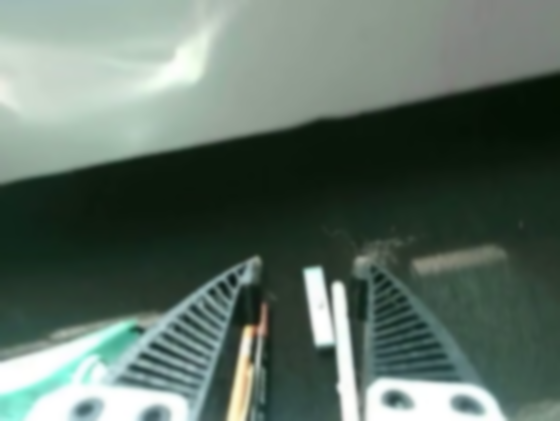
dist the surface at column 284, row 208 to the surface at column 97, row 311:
20 cm
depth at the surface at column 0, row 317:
39 cm
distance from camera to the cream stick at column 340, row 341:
33 cm
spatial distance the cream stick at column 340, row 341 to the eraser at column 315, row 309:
3 cm
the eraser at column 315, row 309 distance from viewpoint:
35 cm
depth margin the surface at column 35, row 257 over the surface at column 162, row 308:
6 cm
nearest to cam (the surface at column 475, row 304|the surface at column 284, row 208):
the surface at column 475, row 304
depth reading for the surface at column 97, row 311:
38 cm
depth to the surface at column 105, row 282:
40 cm
